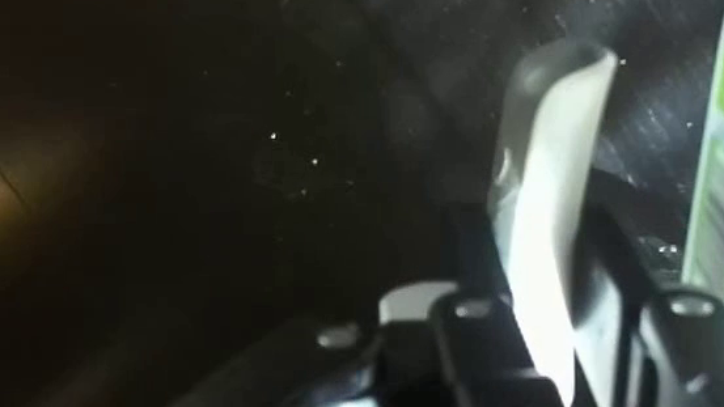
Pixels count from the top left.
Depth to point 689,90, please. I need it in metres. 0.274 m
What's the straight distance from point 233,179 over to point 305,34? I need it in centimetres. 9.6 cm
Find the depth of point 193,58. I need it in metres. 0.391 m
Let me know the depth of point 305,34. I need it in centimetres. 34.8 cm
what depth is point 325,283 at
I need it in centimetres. 42.4 cm
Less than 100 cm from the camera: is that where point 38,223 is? Yes
